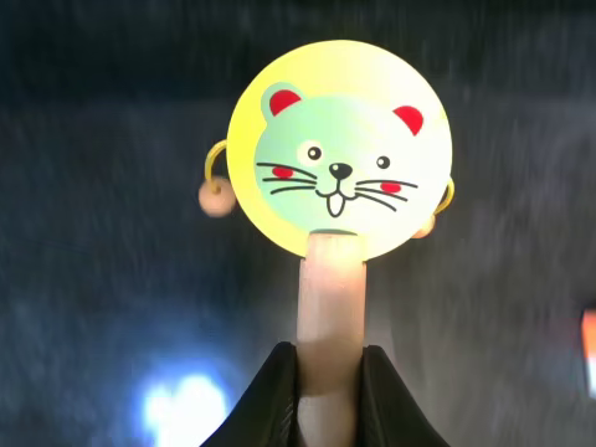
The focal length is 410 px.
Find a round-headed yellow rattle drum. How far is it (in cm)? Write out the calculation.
Location: (337, 147)
Edges: (295, 252), (387, 52)
Apparent span = √((387 − 295)² + (252 − 52)²) = 220 px
True span ≈ 4.5 cm
Distance from the camera = focal length × true span ÷ apparent span = 410 × 4.5 ÷ 220 = 8.4 cm
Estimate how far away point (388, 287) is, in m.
0.25
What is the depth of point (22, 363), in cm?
20.6
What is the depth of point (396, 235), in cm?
8.4
